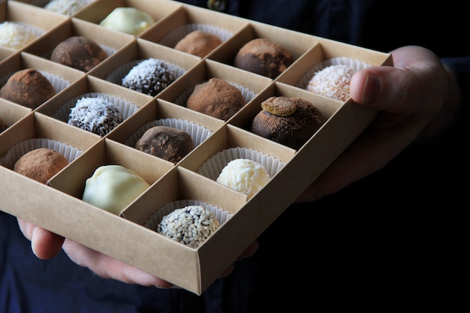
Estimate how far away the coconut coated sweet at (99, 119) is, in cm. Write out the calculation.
Endpoints: (75, 103), (122, 121)
Physical size ≈ 2.8 cm
Size in the image = √((122 - 75)² + (121 - 103)²) = 50 px
Focal length ≈ 990 px
Depth = focal length × physical size / size in the image = 990 × 2.8 / 50 = 55.4 cm
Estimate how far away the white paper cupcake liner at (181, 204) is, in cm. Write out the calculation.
Endpoints: (145, 223), (232, 214)
Physical size ≈ 4.4 cm
Size in the image = √((232 - 145)² + (223 - 214)²) = 87 px
Depth = focal length × physical size / size in the image = 990 × 4.4 / 87 = 50.1 cm
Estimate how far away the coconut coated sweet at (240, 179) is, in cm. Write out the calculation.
Endpoints: (224, 166), (263, 187)
Physical size ≈ 2.2 cm
Size in the image = √((263 - 224)² + (187 - 166)²) = 44 px
Depth = focal length × physical size / size in the image = 990 × 2.2 / 44 = 49.5 cm
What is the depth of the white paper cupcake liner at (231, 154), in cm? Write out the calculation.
Endpoints: (198, 168), (285, 164)
Physical size ≈ 4.6 cm
Size in the image = √((285 - 198)² + (168 - 164)²) = 87 px
Depth = focal length × physical size / size in the image = 990 × 4.6 / 87 = 52.3 cm
